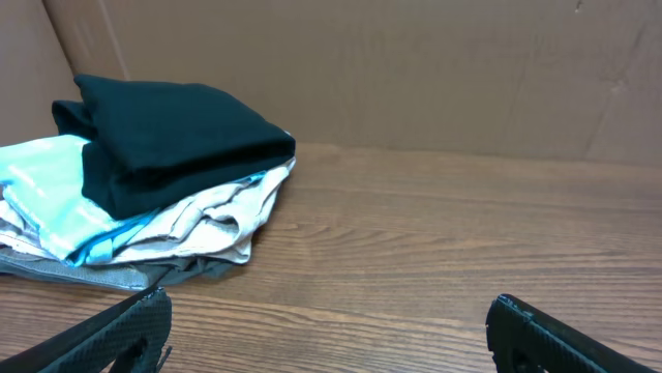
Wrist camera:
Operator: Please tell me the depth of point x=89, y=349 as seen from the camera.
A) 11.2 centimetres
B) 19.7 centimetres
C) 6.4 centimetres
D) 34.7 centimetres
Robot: C)
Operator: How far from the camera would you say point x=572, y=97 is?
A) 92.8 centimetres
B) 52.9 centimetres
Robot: B)
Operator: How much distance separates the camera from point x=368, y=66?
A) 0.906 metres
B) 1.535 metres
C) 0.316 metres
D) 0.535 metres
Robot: D)
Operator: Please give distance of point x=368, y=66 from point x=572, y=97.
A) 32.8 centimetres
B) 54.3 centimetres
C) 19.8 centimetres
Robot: A)
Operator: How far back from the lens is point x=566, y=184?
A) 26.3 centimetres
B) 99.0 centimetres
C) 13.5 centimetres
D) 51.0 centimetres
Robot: D)
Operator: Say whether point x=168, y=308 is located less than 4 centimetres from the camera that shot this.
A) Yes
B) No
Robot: B)
